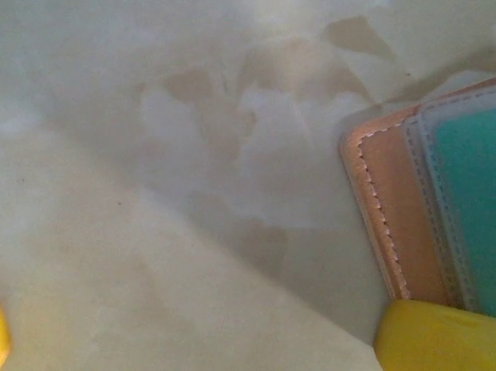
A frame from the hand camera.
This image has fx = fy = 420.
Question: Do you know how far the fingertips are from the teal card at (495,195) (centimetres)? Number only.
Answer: 6.7

